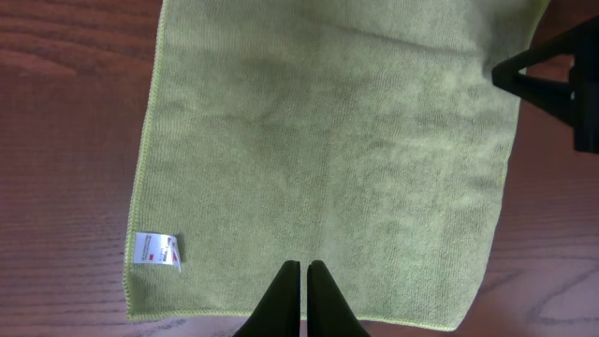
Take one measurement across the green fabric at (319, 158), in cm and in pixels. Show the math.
Physical size ≈ 31.0 cm
Edge pixels: (141, 152), (505, 165)
Size in pixels = √((505 − 141)² + (165 − 152)²) = 364 px
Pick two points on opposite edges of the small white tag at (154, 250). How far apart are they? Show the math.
Physical size ≈ 3.1 cm
Edge pixels: (134, 247), (178, 254)
Size in pixels = √((178 − 134)² + (254 − 247)²) = 45 px
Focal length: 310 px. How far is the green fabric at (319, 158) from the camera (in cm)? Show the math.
Depth = focal length × physical size / size in pixels = 310 × 31.0 / 364 = 26.4 cm
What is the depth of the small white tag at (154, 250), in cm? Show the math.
Depth = focal length × physical size / size in pixels = 310 × 3.1 / 45 = 21.4 cm
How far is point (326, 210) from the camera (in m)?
0.246
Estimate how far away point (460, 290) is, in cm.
27.6
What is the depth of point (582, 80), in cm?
17.8
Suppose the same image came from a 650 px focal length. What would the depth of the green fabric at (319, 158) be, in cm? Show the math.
Depth = focal length × physical size / size in pixels = 650 × 31.0 / 364 = 55.4 cm
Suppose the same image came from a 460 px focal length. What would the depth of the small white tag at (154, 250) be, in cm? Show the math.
Depth = focal length × physical size / size in pixels = 460 × 3.1 / 45 = 31.7 cm
